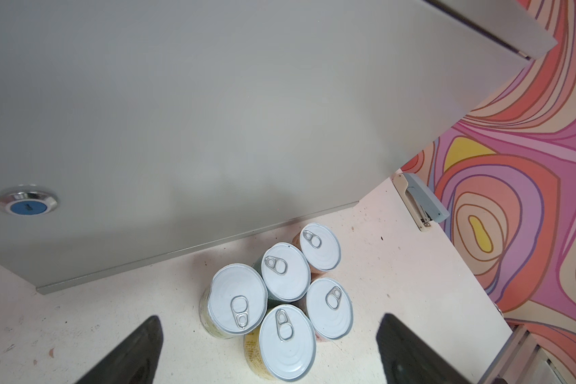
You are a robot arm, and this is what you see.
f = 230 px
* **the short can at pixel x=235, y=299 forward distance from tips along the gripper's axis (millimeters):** 131
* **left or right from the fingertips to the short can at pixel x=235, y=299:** left
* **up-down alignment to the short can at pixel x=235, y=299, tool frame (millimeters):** down: 131
